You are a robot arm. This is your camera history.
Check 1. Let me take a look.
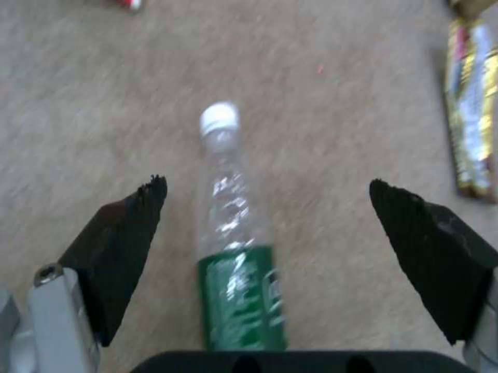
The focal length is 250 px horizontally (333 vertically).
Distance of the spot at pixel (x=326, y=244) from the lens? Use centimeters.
Approx. 26.1cm.

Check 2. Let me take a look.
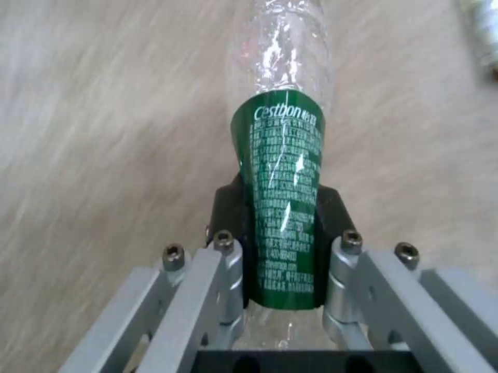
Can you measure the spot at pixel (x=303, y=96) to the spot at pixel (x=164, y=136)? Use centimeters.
Approx. 10.1cm.

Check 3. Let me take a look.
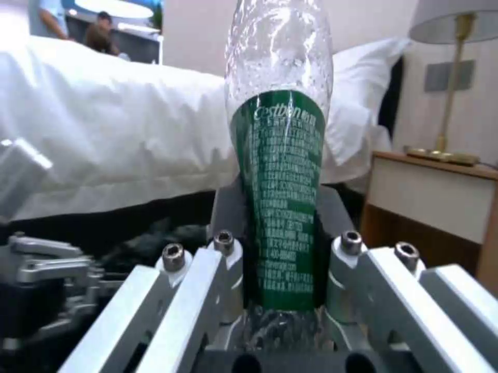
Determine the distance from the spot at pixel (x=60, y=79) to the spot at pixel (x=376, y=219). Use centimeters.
Approx. 112.5cm.

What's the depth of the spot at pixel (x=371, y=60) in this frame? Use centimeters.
Approx. 124.7cm.

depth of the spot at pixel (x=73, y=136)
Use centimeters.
Approx. 45.5cm.

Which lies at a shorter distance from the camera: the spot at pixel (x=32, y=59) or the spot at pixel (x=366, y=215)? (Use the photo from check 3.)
The spot at pixel (x=32, y=59).

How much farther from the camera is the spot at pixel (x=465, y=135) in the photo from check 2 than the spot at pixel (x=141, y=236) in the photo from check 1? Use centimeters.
15.0cm.

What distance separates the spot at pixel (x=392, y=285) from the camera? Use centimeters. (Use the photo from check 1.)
Approx. 27.6cm.

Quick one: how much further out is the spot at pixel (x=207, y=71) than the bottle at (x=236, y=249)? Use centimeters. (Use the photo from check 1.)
Approx. 8.4cm.

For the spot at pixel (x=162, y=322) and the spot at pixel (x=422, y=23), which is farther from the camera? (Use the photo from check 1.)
The spot at pixel (x=422, y=23).

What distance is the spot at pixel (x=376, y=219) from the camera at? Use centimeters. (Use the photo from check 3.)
Approx. 109.2cm.

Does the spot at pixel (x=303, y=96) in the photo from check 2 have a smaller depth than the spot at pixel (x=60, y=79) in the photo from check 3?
Yes.

